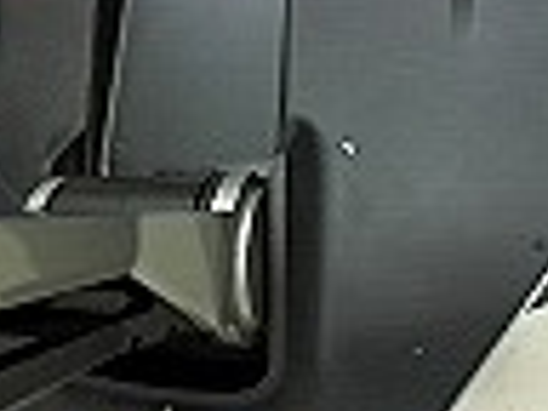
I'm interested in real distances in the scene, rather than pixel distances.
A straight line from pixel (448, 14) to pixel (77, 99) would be thirteen inches long.
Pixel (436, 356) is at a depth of fifteen inches.
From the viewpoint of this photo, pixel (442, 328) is fifteen inches away.
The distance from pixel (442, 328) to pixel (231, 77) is eleven inches.
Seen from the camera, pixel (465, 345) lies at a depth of fourteen inches.
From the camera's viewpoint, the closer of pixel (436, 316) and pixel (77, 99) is pixel (436, 316).
